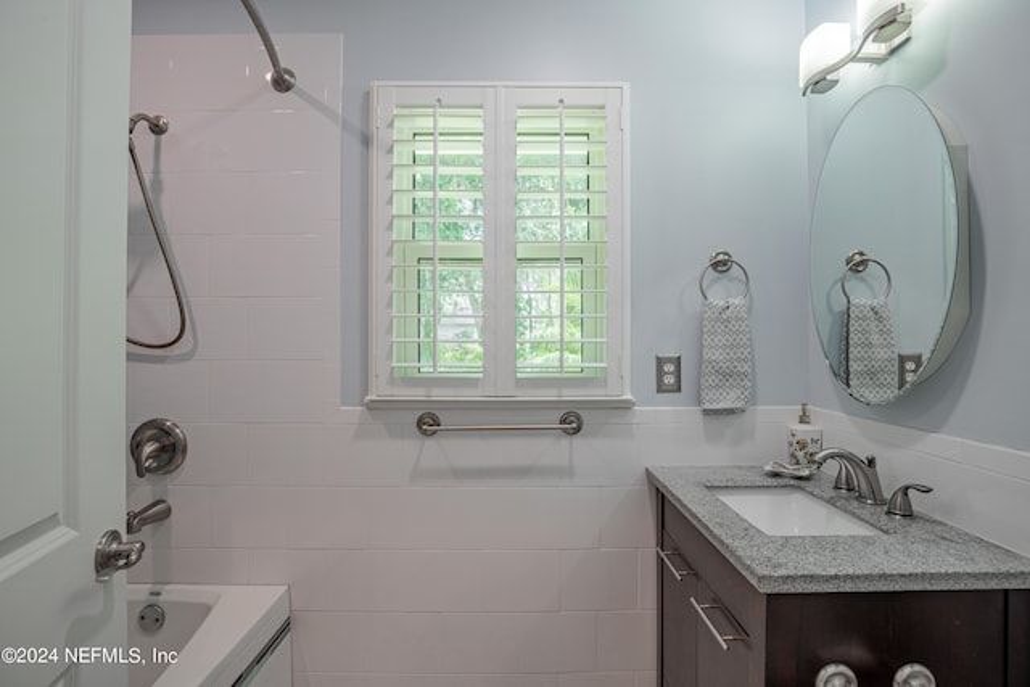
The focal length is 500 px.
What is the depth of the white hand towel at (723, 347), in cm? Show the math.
Edges: (726, 298), (726, 412)
Physical span ≈ 34.1 cm
Apparent span = 412 − 298 = 114 px
Distance = focal length × physical span / apparent span = 500 × 34.1 / 114 = 149.6 cm
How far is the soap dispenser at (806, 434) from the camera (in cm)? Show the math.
Edges: (805, 403), (804, 464)
Physical span ≈ 17.7 cm
Apparent span = √((805 − 804)² + (464 − 403)²) = 61 px
Distance = focal length × physical span / apparent span = 500 × 17.7 / 61 = 145.1 cm
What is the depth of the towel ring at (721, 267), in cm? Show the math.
Edges: (698, 279), (750, 279)
Physical span ≈ 16.1 cm
Apparent span = 750 − 698 = 52 px
Distance = focal length × physical span / apparent span = 500 × 16.1 / 52 = 154.8 cm
